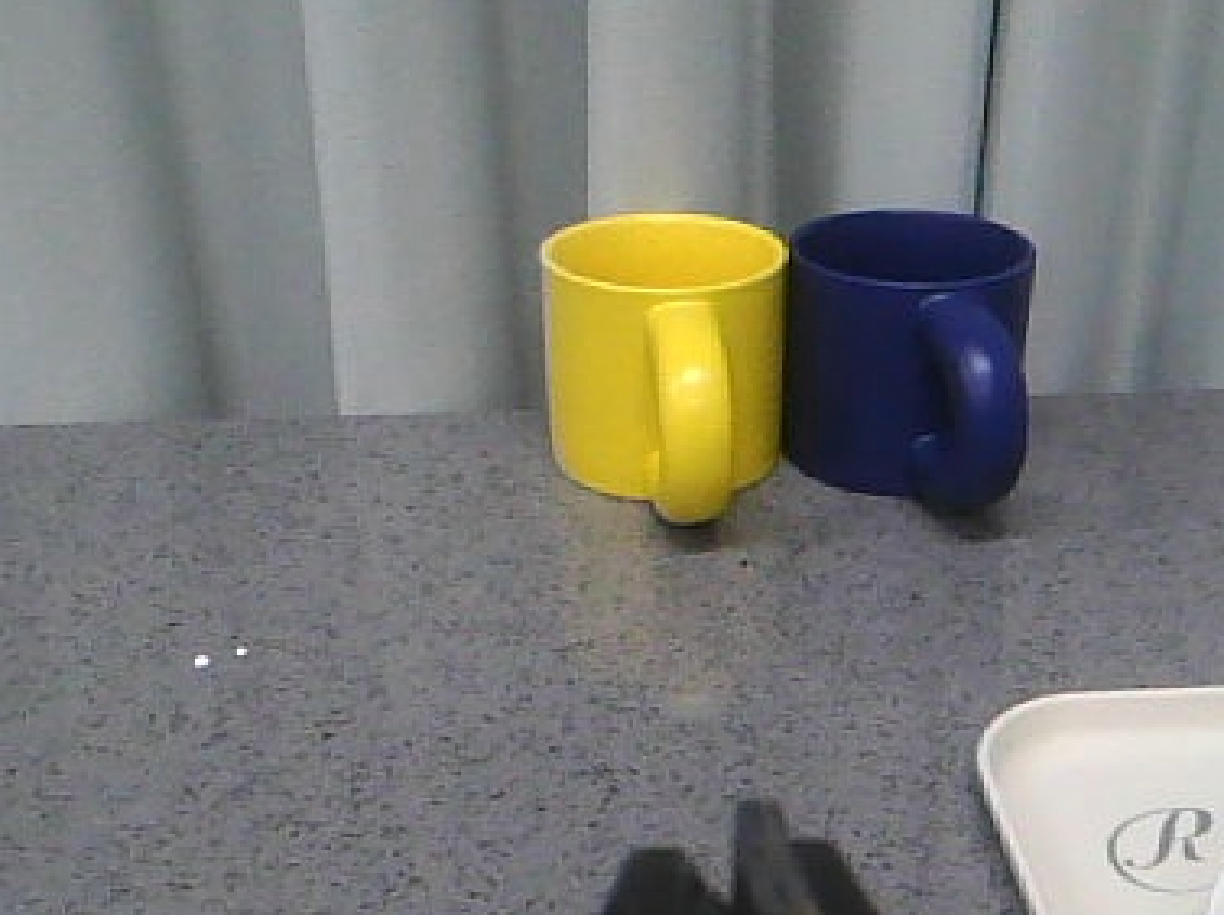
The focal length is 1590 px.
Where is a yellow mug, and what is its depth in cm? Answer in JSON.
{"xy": [667, 303], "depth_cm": 53.2}
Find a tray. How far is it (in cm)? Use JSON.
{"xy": [1121, 790], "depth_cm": 42.4}
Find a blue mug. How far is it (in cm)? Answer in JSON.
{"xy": [904, 300], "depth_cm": 53.8}
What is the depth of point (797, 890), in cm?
10.9
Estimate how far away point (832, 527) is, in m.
0.561
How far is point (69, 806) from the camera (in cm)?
42.1
